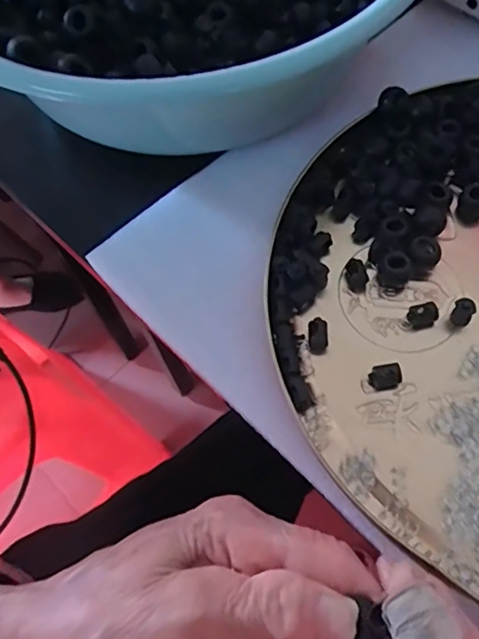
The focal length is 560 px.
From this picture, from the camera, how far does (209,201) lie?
0.349 metres

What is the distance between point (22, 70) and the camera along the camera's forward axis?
248 millimetres

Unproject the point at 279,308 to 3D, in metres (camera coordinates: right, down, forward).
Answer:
(0.020, -0.006, 0.286)

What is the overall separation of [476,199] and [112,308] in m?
0.879

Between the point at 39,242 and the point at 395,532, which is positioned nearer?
the point at 395,532

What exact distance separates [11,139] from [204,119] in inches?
8.38

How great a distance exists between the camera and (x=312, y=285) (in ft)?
0.949

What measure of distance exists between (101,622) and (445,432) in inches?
6.24

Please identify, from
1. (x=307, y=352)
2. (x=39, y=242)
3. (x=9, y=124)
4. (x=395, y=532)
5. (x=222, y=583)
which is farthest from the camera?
(x=39, y=242)

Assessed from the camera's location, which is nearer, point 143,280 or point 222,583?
point 222,583

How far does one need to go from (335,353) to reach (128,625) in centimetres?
14.5

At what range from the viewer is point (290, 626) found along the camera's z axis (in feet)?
0.646

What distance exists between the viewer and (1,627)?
0.228 metres

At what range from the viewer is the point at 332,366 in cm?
27.9

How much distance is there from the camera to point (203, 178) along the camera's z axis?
0.339 m

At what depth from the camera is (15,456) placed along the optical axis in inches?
23.01

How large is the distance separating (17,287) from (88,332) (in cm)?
15.3

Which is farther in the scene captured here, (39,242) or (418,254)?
(39,242)

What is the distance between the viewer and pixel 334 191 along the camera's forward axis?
0.319 metres

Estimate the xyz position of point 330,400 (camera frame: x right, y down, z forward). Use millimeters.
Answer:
(43, 38, 271)

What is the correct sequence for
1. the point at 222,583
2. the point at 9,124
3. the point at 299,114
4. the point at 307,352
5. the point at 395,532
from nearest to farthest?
the point at 222,583
the point at 395,532
the point at 307,352
the point at 299,114
the point at 9,124

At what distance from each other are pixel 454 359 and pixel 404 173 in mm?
105

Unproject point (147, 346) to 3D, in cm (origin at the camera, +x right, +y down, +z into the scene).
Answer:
(-17.1, 4.9, 106.5)
